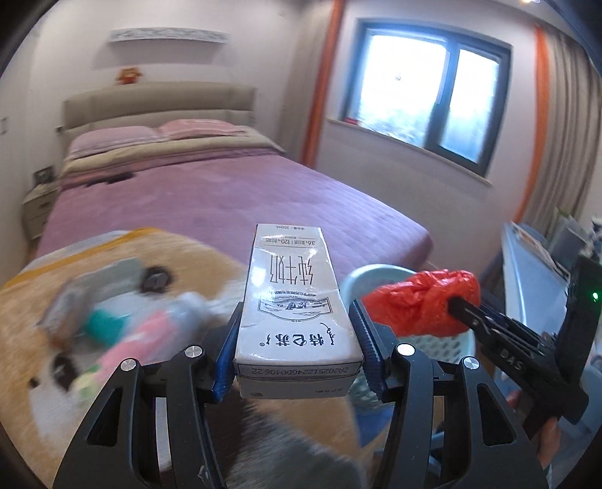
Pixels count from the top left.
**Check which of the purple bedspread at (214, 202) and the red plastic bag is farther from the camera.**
purple bedspread

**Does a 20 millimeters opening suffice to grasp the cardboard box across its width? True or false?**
False.

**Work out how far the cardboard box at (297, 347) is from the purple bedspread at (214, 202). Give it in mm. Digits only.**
924

